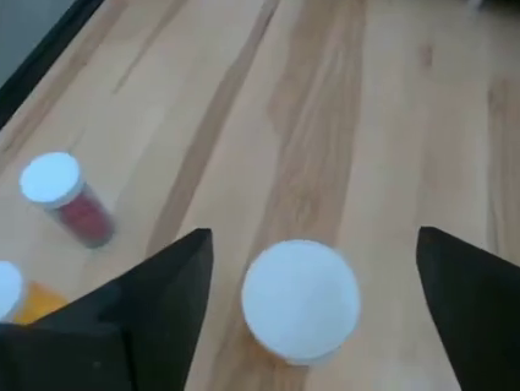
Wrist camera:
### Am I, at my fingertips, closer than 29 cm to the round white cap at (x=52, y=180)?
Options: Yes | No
Yes

